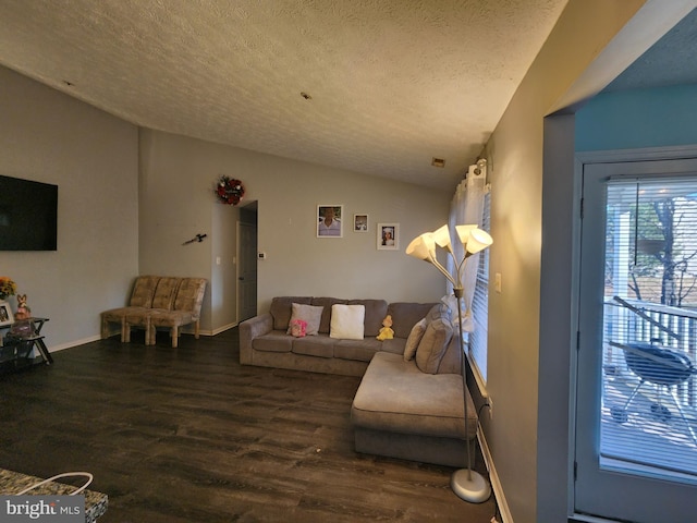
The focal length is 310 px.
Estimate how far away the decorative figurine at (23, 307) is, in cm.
371.1
